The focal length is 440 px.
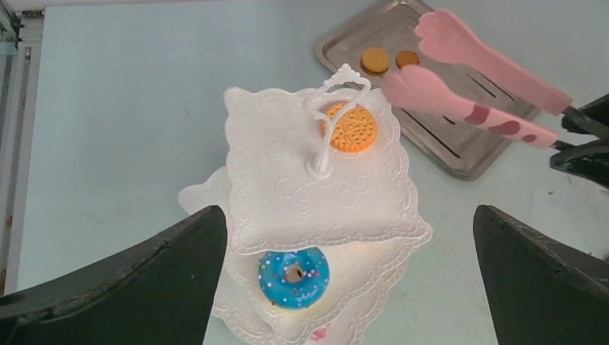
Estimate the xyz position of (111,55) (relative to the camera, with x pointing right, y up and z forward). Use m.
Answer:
(-0.299, 0.183, 0.716)

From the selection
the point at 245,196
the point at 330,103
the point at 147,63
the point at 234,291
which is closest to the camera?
the point at 245,196

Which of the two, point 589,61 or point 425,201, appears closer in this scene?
point 425,201

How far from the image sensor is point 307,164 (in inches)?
14.12

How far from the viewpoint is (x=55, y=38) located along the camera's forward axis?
724 millimetres

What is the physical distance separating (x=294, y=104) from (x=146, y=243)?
0.275m

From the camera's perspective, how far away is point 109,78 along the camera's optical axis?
2.289 ft

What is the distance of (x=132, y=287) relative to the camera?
9.0cm

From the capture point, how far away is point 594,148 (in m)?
0.268

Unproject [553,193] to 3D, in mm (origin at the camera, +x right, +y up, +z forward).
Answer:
(393, -34, 657)

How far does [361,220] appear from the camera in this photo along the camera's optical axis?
0.342 metres

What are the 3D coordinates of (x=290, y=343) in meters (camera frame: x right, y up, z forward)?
(-0.012, -0.154, 0.403)

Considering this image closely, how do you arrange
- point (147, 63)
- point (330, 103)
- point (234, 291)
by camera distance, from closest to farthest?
point (330, 103)
point (234, 291)
point (147, 63)

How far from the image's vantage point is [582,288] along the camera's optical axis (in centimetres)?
7.7

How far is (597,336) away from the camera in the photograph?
0.237 feet

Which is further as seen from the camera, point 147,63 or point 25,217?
point 147,63

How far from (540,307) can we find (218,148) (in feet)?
1.935

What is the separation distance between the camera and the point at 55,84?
2.252 feet

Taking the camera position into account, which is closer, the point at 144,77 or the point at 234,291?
the point at 234,291

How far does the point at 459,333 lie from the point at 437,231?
138mm

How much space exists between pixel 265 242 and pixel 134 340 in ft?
0.773

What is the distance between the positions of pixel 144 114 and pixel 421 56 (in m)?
0.466

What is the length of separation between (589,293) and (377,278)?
368 mm
